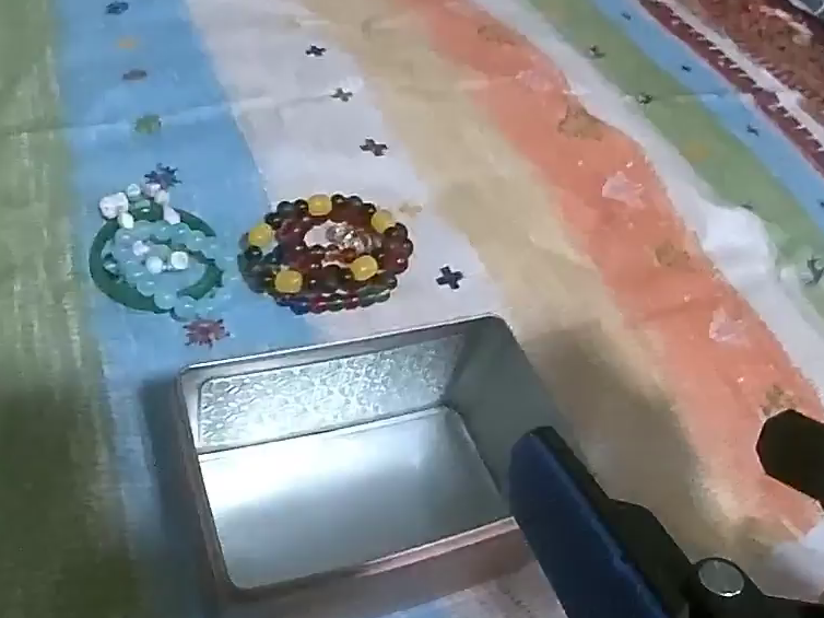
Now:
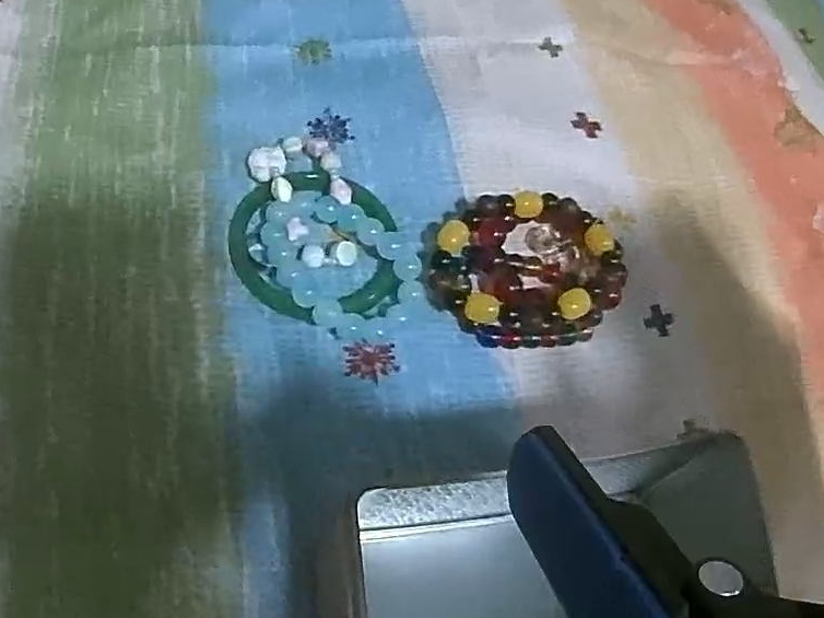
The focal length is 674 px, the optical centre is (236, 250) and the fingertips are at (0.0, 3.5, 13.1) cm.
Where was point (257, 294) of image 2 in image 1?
[114, 296]
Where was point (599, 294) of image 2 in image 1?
[385, 259]
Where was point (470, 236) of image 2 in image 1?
[274, 233]
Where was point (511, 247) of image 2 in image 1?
[312, 240]
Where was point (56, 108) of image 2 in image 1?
out of view
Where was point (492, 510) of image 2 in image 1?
[314, 429]
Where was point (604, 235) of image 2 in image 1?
[387, 218]
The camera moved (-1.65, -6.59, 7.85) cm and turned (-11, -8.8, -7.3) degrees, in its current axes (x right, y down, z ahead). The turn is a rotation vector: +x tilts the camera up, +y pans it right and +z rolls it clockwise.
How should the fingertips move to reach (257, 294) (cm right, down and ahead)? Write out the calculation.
In image 1: (114, 296)
Lens distortion: small
Corrected for the turn = (114, 296) rotated by (11, 8.8, 7.3) degrees = (222, 157)
Shift in y = 157 − 294 = -137 px
Pixels from centre = 157 − 250 = -93 px
Depth = (focal length × move down − pixels from centre × move ahead) ÷ shift = (674 × (-6.59) − (-93) × 7.85) ÷ (-137) = (-4441.66 − (-730.05)) ÷ (-137) = -3711.61 ÷ (-137) = 27.1 cm
Right of the camera = (x − centre x) × depth ÷ focal length = (257 − 236) × 27.1 ÷ 674 = 0.8 cm
Down from the camera = (y − centre y) × depth ÷ focal length = (294 − 250) × 27.1 ÷ 674 = 1.8 cm
From the fingertips = (right, down, depth) − fingertips = (0.8, 1.8, 27.1) − (0.0, 3.5, 13.1) = (0.8, -1.7, 14.0) cm
If I closed now, would that point be between the fingertips? no
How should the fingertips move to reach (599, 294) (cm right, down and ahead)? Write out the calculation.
In image 1: (385, 259)
Lens distortion: large, but it mostly cancels out here
Corrected for the turn = (385, 259) rotated by (11, 8.8, 7.3) degrees = (507, 153)
Shift in y = 153 − 294 = -141 px
Pixels from centre = 153 − 250 = -97 px
Depth = (focal length × move down − pixels from centre × move ahead) ÷ shift = (674 × (-6.59) − (-97) × 7.85) ÷ (-141) = (-4441.66 − (-761.45)) ÷ (-141) = -3680.21 ÷ (-141) = 26.1 cm
Right of the camera ≈ 15.7 cm
Down from the camera ≈ 1.9 cm
From the fingertips = (right, down, depth) − fingertips = (15.7, 1.9, 26.1) − (0.0, 3.5, 13.1) = (15.7, -1.6, 13.0) cm
If I closed now, would that point be between the fingertips? no
